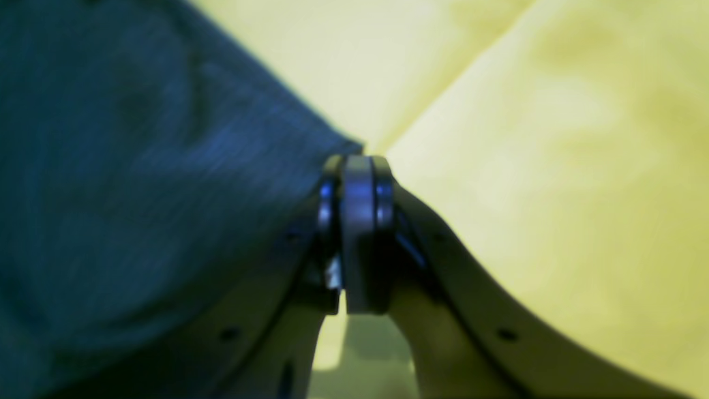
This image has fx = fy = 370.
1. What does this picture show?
A dark gripper reaches in from the bottom to the edge of a dark blue cloth, with a pale yellow surface around it.
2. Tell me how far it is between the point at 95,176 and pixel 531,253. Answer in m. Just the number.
0.238
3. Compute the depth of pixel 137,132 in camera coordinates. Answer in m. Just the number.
0.210
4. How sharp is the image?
Blurry, with little fine detail.
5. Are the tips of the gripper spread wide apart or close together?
The tips of the gripper are close together.
